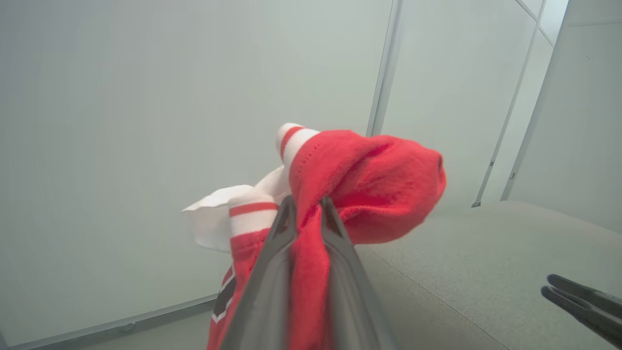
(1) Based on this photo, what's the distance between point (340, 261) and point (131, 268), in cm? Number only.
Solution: 66.6
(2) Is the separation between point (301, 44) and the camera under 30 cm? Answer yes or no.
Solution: No
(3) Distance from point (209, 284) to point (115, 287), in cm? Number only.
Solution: 22.2
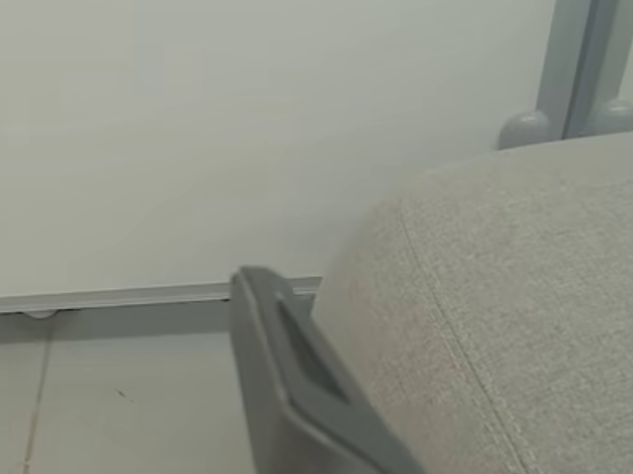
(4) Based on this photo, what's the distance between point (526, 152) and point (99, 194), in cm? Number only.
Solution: 39.4
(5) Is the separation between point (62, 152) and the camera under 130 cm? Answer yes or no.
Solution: Yes
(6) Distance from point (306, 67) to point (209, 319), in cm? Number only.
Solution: 31.9
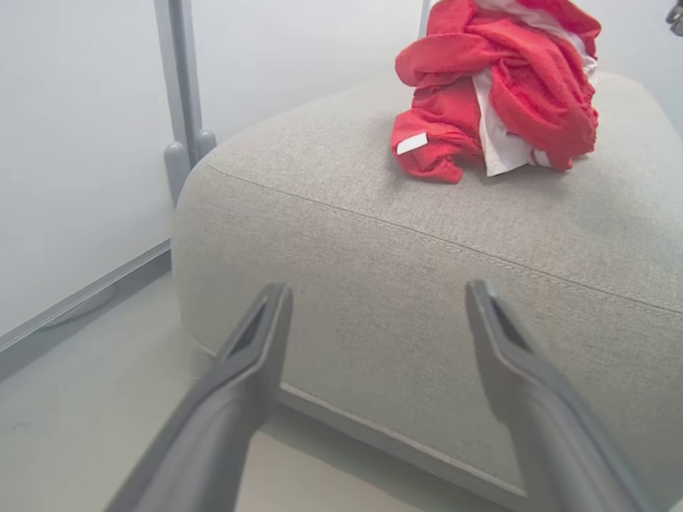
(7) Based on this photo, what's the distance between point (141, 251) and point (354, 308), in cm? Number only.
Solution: 52.2
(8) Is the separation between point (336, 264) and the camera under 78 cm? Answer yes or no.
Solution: Yes
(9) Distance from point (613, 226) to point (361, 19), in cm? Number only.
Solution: 100.1
